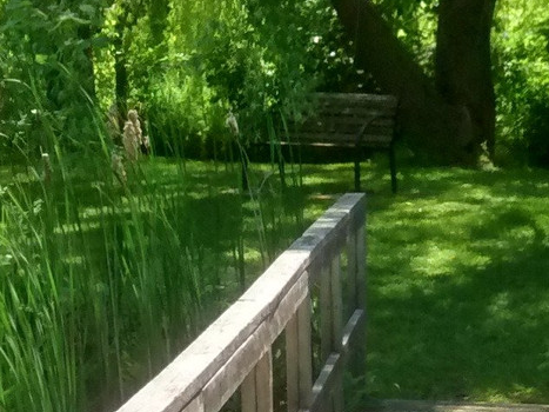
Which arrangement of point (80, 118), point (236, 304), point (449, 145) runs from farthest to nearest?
1. point (449, 145)
2. point (80, 118)
3. point (236, 304)

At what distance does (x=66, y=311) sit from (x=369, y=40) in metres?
9.38

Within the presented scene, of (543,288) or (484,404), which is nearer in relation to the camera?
(484,404)

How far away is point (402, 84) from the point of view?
14109 mm

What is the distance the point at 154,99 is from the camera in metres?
5.71

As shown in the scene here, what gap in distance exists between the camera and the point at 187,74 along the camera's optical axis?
6740 mm

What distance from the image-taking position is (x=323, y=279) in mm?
5279

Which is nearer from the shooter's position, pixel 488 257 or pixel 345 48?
pixel 488 257

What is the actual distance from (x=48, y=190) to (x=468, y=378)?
11.4 ft

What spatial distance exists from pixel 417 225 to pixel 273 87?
3.52 meters

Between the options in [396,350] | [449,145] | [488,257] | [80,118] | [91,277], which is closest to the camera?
[91,277]

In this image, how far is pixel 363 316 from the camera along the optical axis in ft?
21.3

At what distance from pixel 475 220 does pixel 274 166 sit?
6.14 m

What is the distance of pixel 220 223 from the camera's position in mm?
5389

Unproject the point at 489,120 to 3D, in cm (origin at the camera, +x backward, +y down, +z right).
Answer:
(-1486, -81, 204)

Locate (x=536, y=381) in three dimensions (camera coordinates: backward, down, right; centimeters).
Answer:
(-745, 84, 125)

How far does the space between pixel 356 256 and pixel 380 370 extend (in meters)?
1.59

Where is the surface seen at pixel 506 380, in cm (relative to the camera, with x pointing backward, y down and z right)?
(-749, 84, 111)

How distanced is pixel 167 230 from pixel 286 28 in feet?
10.1

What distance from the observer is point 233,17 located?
8.88m

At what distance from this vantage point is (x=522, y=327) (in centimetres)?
847

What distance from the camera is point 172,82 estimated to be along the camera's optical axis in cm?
601

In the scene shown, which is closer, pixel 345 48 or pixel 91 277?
pixel 91 277
